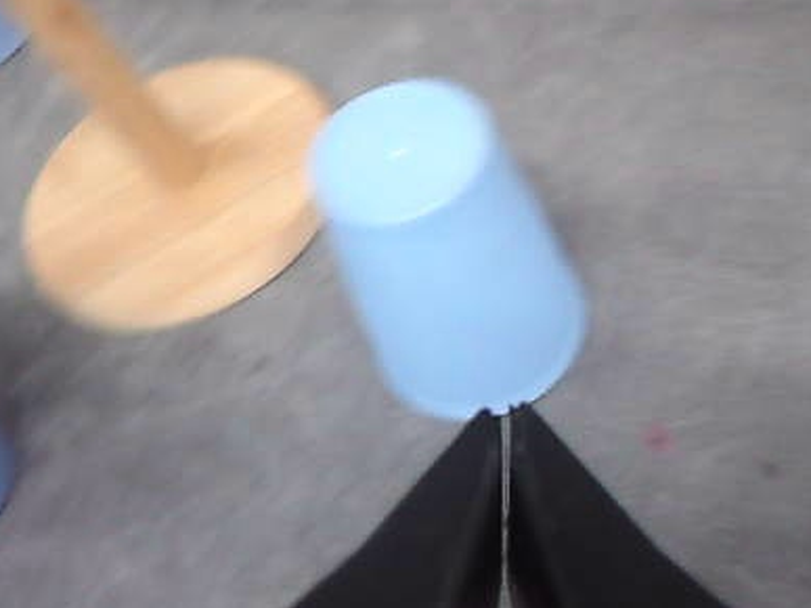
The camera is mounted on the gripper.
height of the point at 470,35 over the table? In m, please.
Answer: 0.000 meters
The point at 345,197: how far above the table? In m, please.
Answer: 0.105 meters
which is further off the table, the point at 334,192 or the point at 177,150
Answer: The point at 334,192
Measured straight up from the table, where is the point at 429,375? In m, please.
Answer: 0.028 meters
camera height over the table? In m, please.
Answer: 0.316 meters
